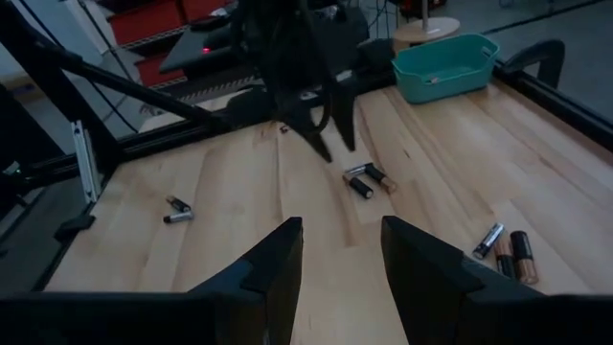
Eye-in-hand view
Q: In this image, how far are the gripper's fingertips from the small battery located at (480,253)?
A: 242 millimetres
